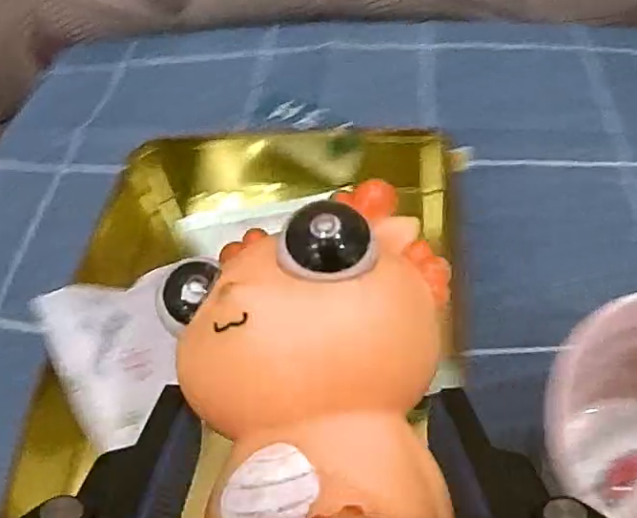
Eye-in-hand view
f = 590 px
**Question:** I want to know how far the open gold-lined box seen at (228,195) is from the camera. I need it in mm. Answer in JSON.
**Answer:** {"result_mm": 338}

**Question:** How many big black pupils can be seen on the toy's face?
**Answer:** Two

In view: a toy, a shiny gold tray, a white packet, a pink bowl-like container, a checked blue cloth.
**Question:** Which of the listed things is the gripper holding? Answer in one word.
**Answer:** Toy

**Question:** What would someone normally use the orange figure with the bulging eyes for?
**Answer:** Playing with it

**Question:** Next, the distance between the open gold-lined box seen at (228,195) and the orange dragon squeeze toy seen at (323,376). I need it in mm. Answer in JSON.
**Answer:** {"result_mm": 255}

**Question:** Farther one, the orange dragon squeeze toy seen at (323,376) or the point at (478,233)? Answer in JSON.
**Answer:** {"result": "point at (478,233)"}

